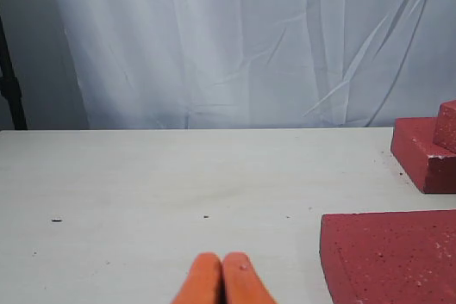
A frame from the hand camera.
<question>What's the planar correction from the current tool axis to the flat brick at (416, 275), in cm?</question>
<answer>14.5 cm to the right, 10.8 cm down.</answer>
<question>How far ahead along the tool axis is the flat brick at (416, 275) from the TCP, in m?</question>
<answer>0.167 m.</answer>
